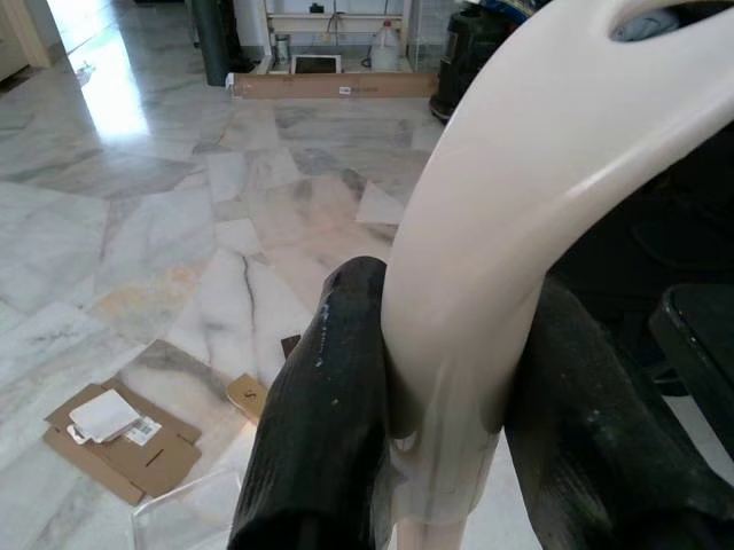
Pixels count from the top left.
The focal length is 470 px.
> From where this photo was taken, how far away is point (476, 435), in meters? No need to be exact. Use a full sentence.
Point (476, 435) sits 0.08 m from the camera.
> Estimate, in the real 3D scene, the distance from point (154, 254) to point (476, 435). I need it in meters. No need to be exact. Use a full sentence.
The distance separating point (154, 254) and point (476, 435) is roughly 1.25 m.
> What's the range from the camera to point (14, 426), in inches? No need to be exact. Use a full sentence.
Point (14, 426) appears at a camera distance of 32 in.
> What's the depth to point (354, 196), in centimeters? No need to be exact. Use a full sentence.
Measured from the camera, point (354, 196) is 141 cm away.
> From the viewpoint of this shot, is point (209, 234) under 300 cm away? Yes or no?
Yes
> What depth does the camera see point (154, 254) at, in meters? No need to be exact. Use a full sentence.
The depth of point (154, 254) is 1.19 m.
